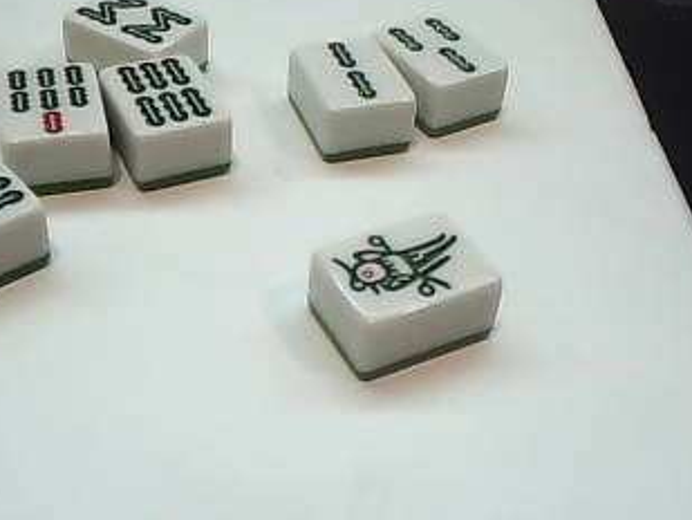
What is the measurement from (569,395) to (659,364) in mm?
30

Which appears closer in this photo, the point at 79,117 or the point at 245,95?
the point at 79,117

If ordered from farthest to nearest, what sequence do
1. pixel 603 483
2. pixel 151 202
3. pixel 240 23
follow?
pixel 240 23 > pixel 151 202 > pixel 603 483

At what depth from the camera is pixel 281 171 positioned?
1.099ft

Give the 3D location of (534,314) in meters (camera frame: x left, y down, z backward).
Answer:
(-0.054, 0.016, -0.295)

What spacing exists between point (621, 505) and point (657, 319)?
0.223 ft

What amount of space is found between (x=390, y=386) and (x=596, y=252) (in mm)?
89

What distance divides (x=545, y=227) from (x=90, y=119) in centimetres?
14.7

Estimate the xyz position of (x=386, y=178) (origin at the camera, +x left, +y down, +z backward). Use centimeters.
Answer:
(-1.3, -2.7, -33.8)

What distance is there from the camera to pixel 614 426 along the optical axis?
0.267 m

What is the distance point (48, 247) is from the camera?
29.0cm

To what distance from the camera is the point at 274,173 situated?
335 millimetres

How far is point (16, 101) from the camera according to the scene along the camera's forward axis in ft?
1.034

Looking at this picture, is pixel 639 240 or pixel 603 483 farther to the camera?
pixel 639 240

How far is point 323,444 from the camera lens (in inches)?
10.03

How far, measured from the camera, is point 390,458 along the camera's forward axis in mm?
254

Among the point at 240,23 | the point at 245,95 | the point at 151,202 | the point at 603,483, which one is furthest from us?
the point at 240,23

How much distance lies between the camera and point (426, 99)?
13.76 inches

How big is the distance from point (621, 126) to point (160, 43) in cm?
16.9

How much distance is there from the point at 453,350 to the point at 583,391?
1.39 inches

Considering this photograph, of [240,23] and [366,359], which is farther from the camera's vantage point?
[240,23]

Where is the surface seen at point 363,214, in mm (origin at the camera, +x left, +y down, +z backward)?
(-6, -15, -323)

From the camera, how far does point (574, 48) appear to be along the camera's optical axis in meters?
0.413
